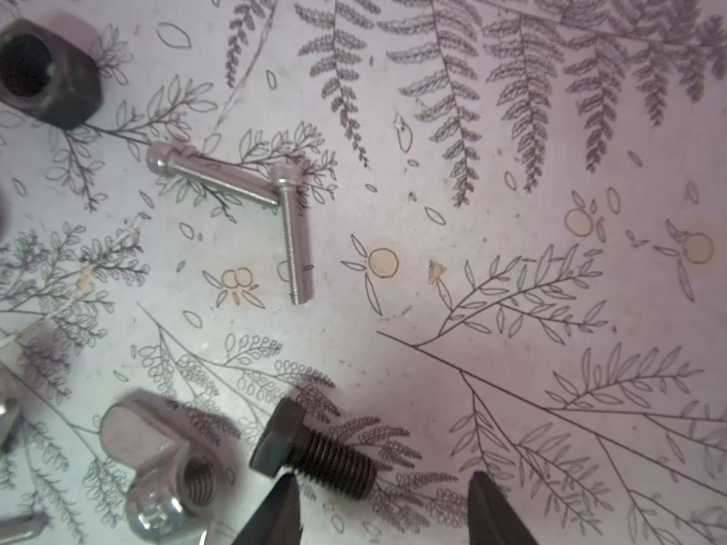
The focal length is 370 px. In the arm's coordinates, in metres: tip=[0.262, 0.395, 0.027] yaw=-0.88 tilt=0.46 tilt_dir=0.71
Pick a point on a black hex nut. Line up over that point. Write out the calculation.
Black hex nut: pixel (44, 75)
Where the gripper would land: (386, 472)
Error right in the picture ≈ -0.097 m
Error up in the picture ≈ 0.106 m
Picture right, in the arm's axes = (cos(yaw), sin(yaw)) = (cos(-0.88), sin(-0.88)) = (0.637, -0.771)
Picture up, in the arm's axes = (-sin(yaw), cos(yaw)) = (0.771, 0.637)
Move = error right × picture right + error up × picture up = -0.097 × (0.637, -0.771) + 0.106 × (0.771, 0.637) = (0.020, 0.142) m
Target = tip + move = (0.262, 0.395) + (0.020, 0.142) = (0.282, 0.537) m
Length of the move = √(0.020² + 0.142²) = 0.143 m
Lined up already (within 0.02 m)? 0.143 ≥ 0.02, so no
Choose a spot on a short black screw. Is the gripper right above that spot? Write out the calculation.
Short black screw: pixel (314, 452)
Where the gripper would land: (386, 472)
Error right in the picture ≈ -0.019 m
Error up in the picture ≈ 0.010 m
Picture right, in the arm's axes = (cos(yaw), sin(yaw)) = (cos(-0.88), sin(-0.88)) = (0.637, -0.771)
Picture up, in the arm's axes = (-sin(yaw), cos(yaw)) = (0.771, 0.637)
Move = error right × picture right + error up × picture up = -0.019 × (0.637, -0.771) + 0.010 × (0.771, 0.637) = (-0.004, 0.021) m
Target = tip + move = (0.262, 0.395) + (-0.004, 0.021) = (0.258, 0.416) m
Length of the move = √((-0.004)² + 0.021²) = 0.021 m
Lined up (within 0.02 m)? 0.021 ≥ 0.02, so no
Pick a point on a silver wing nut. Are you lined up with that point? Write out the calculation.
Silver wing nut: pixel (168, 478)
Where the gripper would land: (386, 472)
Error right in the picture ≈ -0.056 m
Error up in the picture ≈ 0.005 m
Picture right, in the arm's axes = (cos(yaw), sin(yaw)) = (cos(-0.88), sin(-0.88)) = (0.637, -0.771)
Picture up, in the arm's axes = (-sin(yaw), cos(yaw)) = (0.771, 0.637)
Move = error right × picture right + error up × picture up = -0.056 × (0.637, -0.771) + 0.005 × (0.771, 0.637) = (-0.032, 0.046) m
Target = tip + move = (0.262, 0.395) + (-0.032, 0.046) = (0.230, 0.441) m
Length of the move = √((-0.032)² + 0.046²) = 0.056 m
Lined up (within 0.02 m)? 0.056 ≥ 0.02, so no
